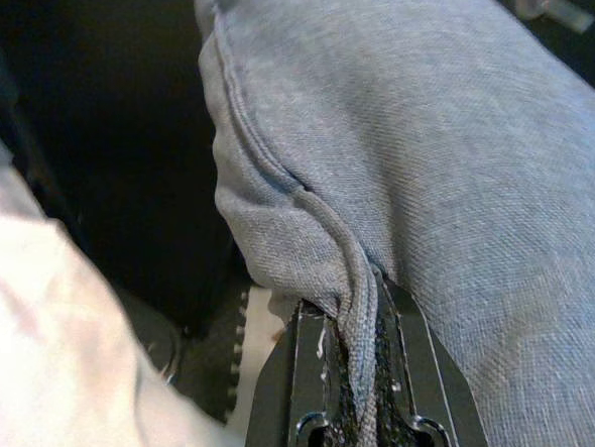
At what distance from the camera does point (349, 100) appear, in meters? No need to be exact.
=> 0.13
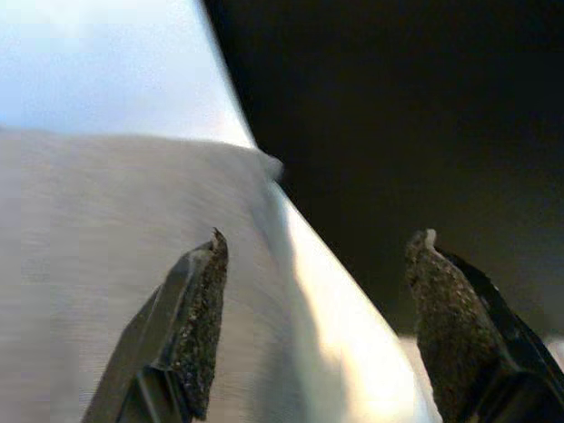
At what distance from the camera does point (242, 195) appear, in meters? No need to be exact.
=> 0.22
